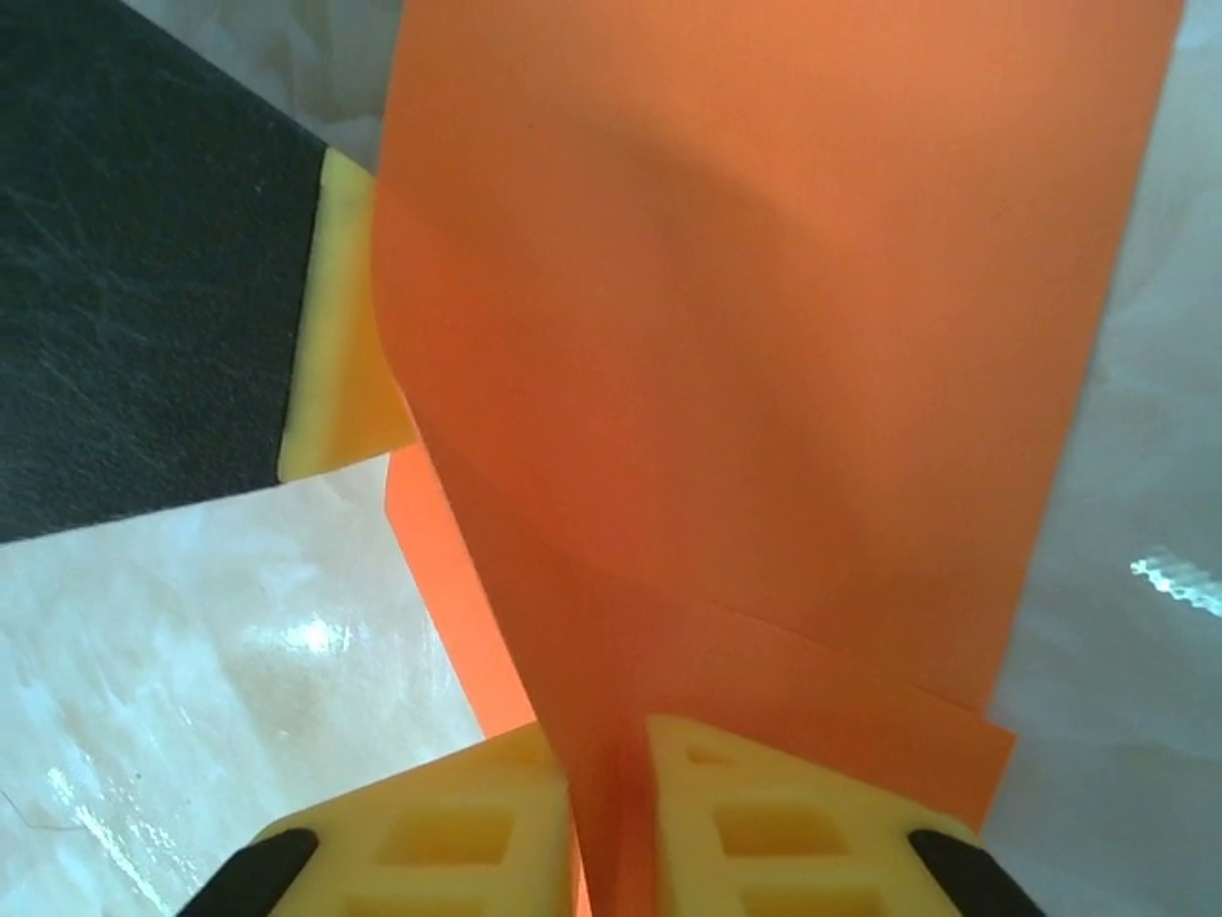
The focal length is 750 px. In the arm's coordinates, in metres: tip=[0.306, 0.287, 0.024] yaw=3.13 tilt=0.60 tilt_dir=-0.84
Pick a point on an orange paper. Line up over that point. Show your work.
Orange paper: pixel (739, 277)
Going straight down, the gripper lands at: (616, 750)
Offset right in the picture: about 0.012 m
Offset up in the picture: about 0.059 m
Picture right, in the arm's axes = (cos(yaw), sin(yaw)) = (cos(3.13), sin(3.13)) = (-1.000, 0.012)
Picture up, in the arm's axes = (-sin(yaw), cos(yaw)) = (-0.012, -1.000)
Move = offset right * picture right + offset up * picture up = 0.012 * (-1.000, 0.012) + 0.059 * (-0.012, -1.000) = (-0.013, -0.059) m
Target = tip + move = (0.306, 0.287) + (-0.013, -0.059) = (0.293, 0.228) m
Length of the move = sqrt((-0.013)^2 + (-0.059)^2) = 0.060 m
Lined up before the move (within 0.02 m)? 0.060 >= 0.02, so no
